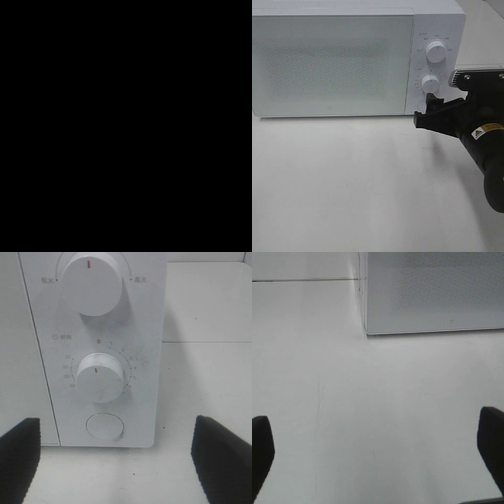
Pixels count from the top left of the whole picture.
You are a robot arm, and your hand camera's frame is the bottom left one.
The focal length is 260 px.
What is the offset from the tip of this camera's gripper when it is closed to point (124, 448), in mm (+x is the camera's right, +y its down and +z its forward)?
(2, 49, 164)

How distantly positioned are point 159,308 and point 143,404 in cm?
8.8

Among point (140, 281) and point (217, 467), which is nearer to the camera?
point (217, 467)

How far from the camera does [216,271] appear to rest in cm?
86.3

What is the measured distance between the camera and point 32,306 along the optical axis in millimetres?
181

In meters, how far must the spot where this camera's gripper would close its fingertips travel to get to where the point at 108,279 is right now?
0.091

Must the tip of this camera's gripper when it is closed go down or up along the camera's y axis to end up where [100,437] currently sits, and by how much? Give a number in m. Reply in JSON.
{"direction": "down", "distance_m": 0.031}

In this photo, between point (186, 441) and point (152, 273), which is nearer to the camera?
point (152, 273)

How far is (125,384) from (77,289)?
0.090m

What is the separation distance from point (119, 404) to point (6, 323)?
0.112 m

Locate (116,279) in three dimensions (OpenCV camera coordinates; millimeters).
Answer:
(-5, -58, 153)

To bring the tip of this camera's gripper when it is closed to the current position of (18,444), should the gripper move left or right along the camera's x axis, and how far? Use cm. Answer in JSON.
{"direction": "left", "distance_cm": 3.4}

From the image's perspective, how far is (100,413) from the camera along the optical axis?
0.237 metres

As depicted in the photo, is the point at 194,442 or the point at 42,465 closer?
the point at 194,442

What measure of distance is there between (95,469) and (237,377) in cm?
25.1

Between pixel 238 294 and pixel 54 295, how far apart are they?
0.625 meters

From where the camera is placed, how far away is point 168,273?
0.846 metres

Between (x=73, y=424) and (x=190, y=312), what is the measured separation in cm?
43.4

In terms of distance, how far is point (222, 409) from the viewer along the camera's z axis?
1.108ft

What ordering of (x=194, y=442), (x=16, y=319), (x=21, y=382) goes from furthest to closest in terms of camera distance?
1. (x=21, y=382)
2. (x=16, y=319)
3. (x=194, y=442)

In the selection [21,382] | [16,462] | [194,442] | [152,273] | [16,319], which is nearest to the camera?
[16,462]

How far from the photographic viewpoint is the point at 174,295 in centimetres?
67.7

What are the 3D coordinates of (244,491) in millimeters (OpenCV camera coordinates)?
(35, 34, 82)

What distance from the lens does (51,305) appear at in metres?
0.179

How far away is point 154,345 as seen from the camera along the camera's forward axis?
0.645 ft

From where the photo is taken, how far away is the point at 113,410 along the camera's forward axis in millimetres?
235

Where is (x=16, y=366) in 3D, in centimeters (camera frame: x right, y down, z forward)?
(-8.9, -1.0, 21.1)
